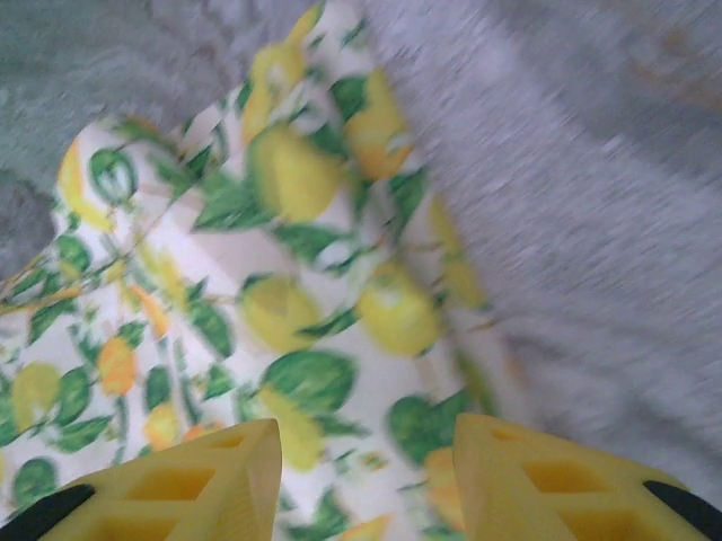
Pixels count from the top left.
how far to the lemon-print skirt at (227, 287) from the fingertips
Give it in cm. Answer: 5.0cm.
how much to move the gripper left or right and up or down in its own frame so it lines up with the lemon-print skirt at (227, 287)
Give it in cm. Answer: 3.5cm left; 2.1cm up.
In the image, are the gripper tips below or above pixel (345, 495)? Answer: Above.
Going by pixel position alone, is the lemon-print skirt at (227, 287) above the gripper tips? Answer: Yes.
